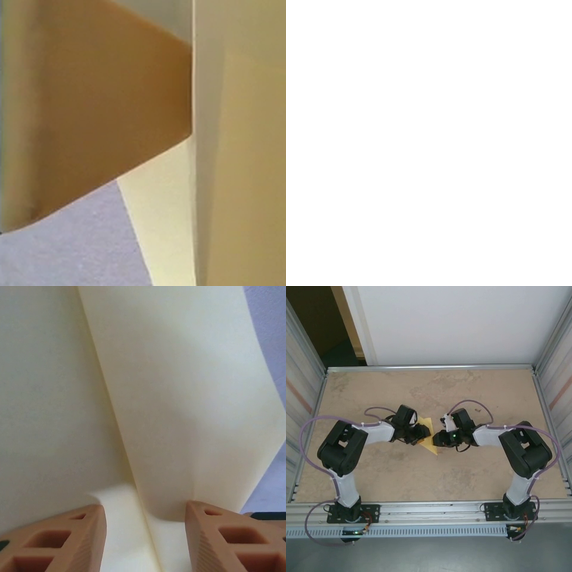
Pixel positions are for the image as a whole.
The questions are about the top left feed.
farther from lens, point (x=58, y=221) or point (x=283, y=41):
Point (x=58, y=221).
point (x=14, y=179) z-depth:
2.8 in.
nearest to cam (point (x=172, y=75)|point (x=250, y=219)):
Point (x=172, y=75).
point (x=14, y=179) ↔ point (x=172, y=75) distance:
1.3 in.
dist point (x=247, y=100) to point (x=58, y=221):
3.1 in.
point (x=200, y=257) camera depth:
5.0 in.
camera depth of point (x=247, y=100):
4.6 in.
